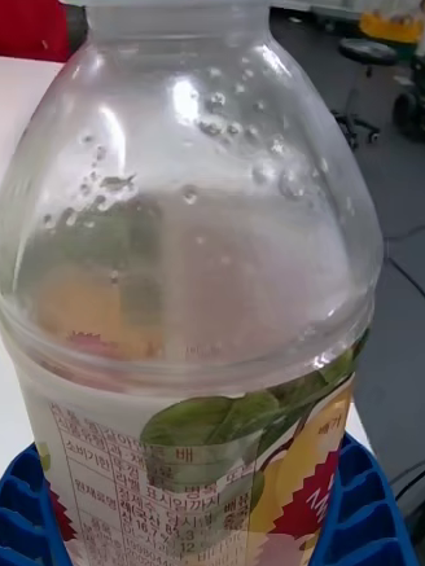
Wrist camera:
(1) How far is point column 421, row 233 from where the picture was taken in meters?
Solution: 2.15 m
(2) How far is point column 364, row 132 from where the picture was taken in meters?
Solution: 3.01 m
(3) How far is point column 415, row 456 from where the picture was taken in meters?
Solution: 1.23 m
